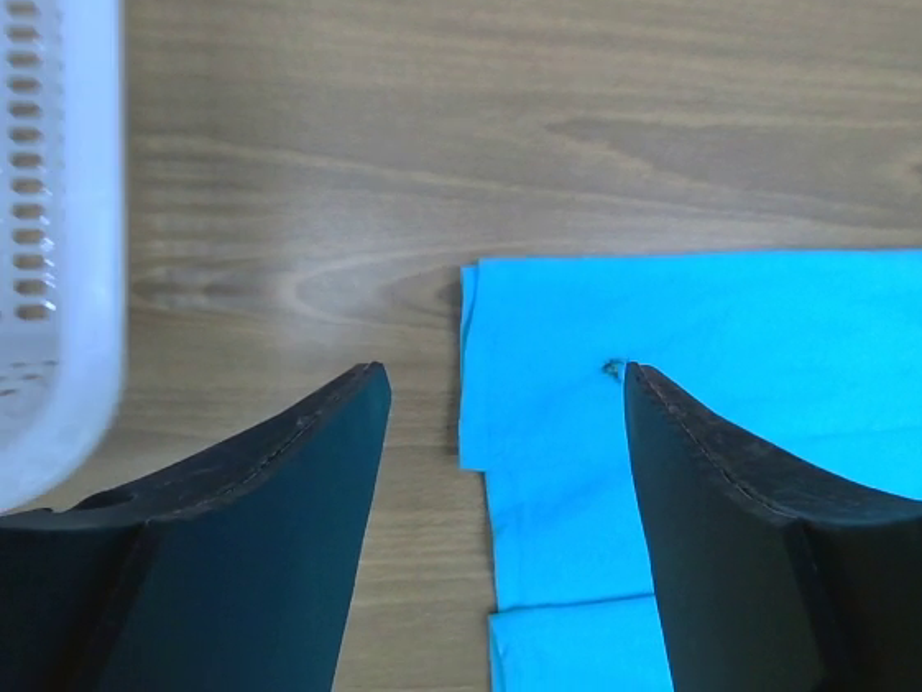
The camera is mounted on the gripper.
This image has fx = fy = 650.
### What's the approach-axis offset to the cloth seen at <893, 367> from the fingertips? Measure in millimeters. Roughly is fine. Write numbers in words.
Ninety-three millimetres

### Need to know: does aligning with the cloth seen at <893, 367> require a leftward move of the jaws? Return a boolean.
False

